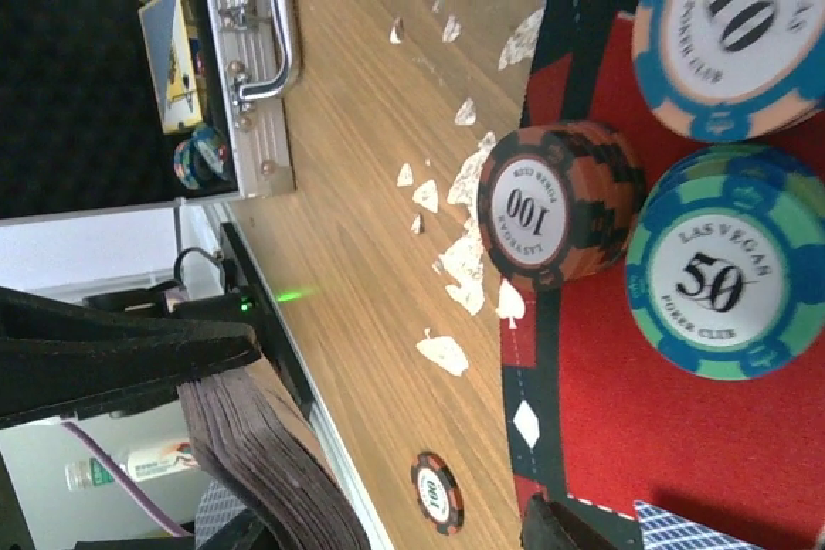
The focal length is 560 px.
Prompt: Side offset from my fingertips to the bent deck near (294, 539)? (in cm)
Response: 1.7 cm left

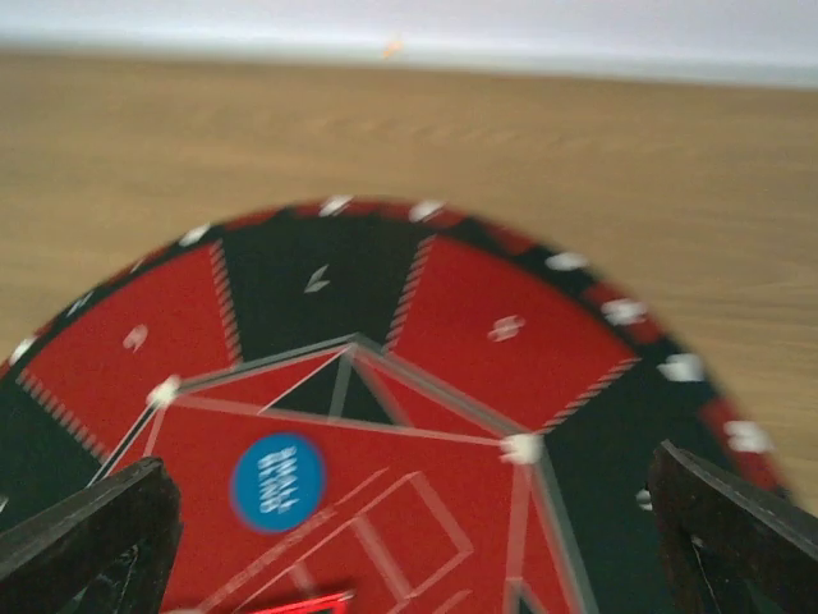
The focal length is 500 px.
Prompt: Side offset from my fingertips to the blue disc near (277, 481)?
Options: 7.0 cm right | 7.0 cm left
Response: 7.0 cm left

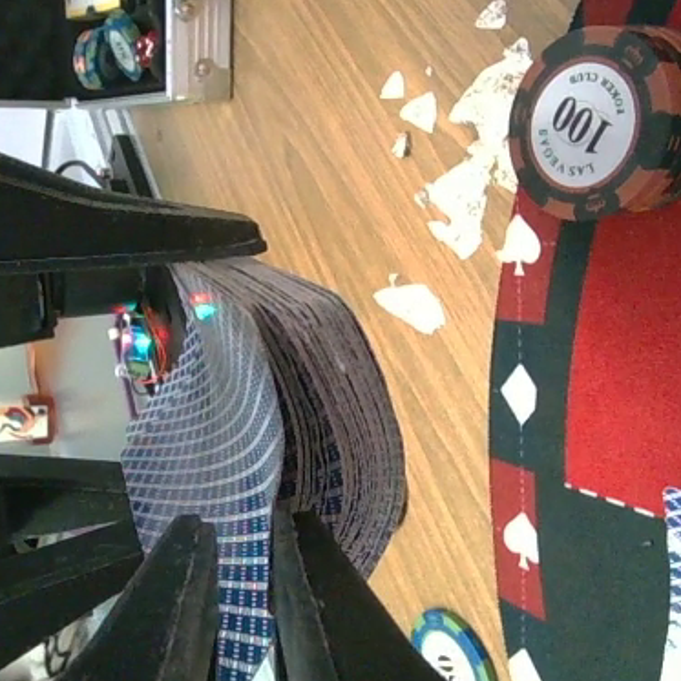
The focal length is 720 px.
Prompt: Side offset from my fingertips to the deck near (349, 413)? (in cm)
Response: 1.5 cm right

